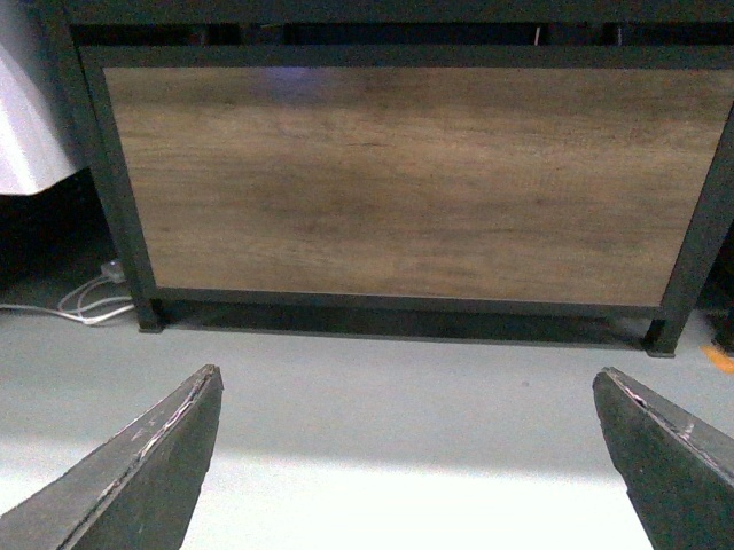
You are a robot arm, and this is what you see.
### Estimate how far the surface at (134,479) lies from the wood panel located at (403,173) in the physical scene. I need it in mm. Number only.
689

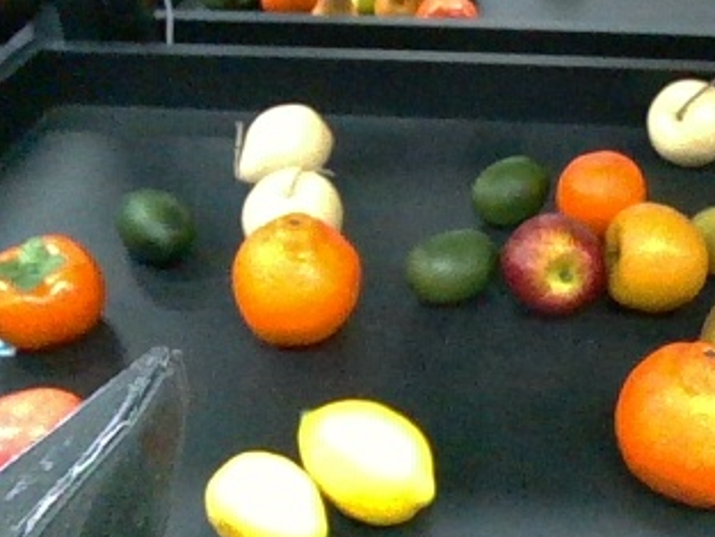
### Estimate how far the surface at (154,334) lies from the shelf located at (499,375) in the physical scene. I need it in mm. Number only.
288

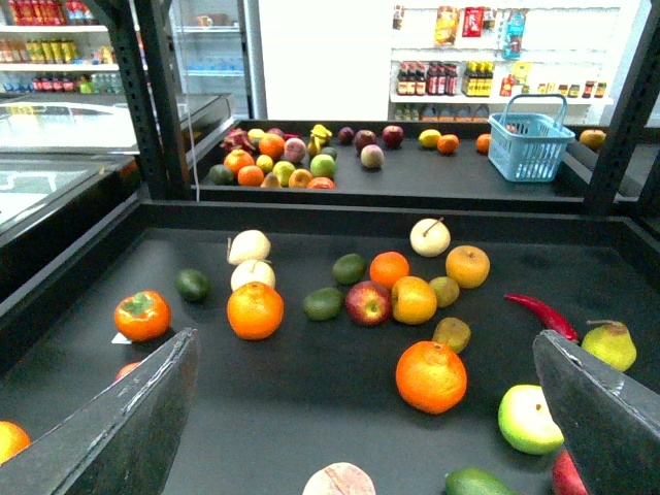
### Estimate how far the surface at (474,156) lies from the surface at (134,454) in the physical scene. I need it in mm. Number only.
1722

